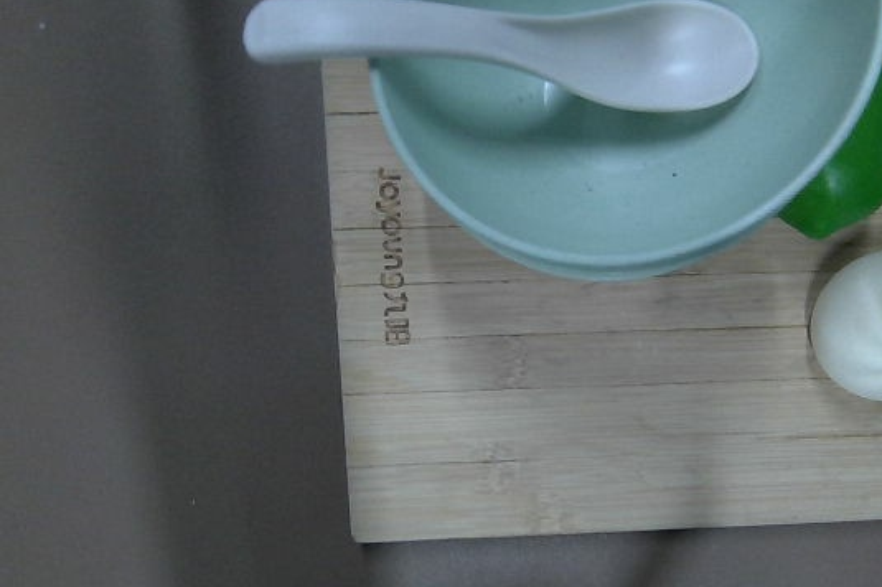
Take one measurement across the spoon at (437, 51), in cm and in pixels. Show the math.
Physical span ≈ 15.0 cm
Edges: (246, 49), (757, 56)
Span in pixels = √((757 − 246)² + (56 − 49)²) = 511 px
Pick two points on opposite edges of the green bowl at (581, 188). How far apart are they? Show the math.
Physical span ≈ 12.1 cm
Edges: (383, 117), (858, 117)
Span in pixels = 858 − 383 = 475 px
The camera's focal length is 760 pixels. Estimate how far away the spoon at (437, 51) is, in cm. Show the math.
Depth = focal length × physical span / span in pixels = 760 × 15.0 / 511 = 22.3 cm
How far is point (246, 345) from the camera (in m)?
0.320
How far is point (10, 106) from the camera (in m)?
0.308
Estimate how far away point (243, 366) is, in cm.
32.1
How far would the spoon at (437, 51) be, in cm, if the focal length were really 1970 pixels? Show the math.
Depth = focal length × physical span / span in pixels = 1970 × 15.0 / 511 = 57.8 cm
